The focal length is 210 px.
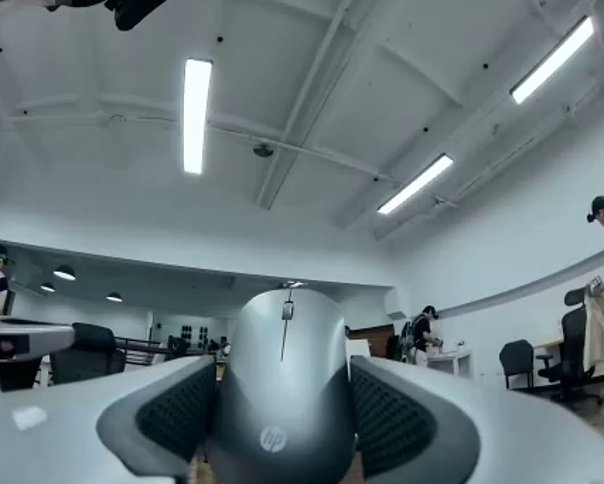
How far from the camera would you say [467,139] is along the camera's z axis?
8.137ft

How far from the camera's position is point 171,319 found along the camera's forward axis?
466.6 centimetres

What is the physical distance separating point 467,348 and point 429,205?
2607 millimetres

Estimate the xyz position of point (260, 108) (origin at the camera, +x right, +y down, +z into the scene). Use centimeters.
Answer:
(-46.4, -160.9, 230.4)

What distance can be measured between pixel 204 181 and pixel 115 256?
5.996ft

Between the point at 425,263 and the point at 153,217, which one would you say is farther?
the point at 425,263

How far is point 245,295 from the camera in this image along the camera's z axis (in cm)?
566.3

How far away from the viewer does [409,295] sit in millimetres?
4220

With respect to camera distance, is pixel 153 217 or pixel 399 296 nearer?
pixel 153 217

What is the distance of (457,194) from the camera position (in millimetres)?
3215

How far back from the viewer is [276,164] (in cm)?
310.5

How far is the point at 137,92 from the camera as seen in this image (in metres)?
1.83

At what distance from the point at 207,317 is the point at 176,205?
323.3 centimetres

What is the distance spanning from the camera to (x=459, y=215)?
3.43 m

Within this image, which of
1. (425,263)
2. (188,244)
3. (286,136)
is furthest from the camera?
(425,263)

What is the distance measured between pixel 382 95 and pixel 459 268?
9.931ft

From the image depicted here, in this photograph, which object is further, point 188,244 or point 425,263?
point 425,263

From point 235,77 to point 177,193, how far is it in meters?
2.04

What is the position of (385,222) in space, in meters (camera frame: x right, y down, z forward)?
(1.799, -0.417, 4.487)

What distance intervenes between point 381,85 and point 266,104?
1.33m

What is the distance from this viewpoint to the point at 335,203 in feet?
13.08

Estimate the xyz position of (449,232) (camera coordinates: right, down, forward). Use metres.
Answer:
(2.723, -0.189, 3.586)

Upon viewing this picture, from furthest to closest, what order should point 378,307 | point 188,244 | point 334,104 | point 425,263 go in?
point 378,307 > point 425,263 > point 188,244 > point 334,104
